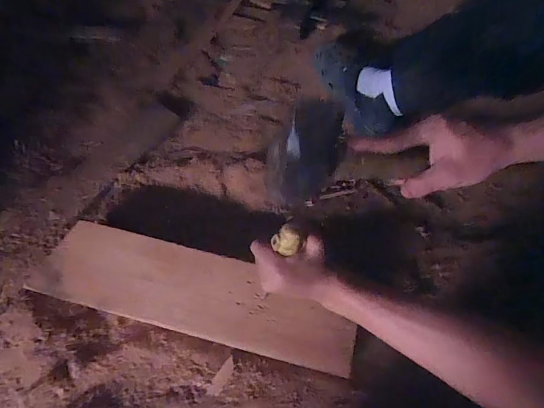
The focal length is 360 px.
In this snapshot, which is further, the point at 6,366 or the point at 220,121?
the point at 220,121

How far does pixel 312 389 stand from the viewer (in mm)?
507

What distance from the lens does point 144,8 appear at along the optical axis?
0.968 m

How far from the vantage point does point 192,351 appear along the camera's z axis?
0.537 meters

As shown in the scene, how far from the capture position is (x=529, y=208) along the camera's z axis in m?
0.602

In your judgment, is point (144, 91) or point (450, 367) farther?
point (144, 91)

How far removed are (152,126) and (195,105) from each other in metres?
0.101

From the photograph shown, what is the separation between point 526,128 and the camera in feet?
1.010

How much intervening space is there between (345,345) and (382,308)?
15.2cm

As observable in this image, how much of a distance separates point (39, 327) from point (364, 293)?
50.6 cm

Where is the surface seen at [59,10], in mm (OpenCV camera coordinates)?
(-590, -536, 988)

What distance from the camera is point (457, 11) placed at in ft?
1.805

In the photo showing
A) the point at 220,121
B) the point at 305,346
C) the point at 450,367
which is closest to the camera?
the point at 450,367

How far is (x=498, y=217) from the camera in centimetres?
61.6

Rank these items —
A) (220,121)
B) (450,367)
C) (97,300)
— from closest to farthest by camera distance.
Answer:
(450,367), (97,300), (220,121)

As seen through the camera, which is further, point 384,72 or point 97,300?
point 384,72

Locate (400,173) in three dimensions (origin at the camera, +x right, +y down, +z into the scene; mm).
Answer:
(116, -28, 321)

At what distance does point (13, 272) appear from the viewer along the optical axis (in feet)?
1.919

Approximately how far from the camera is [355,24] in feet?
2.696

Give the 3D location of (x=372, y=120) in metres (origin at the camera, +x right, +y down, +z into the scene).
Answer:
(0.188, -0.156, 0.662)

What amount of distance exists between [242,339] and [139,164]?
37.5 cm

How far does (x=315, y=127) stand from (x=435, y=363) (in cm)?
47.6

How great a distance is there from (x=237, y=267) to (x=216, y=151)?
26.2 centimetres
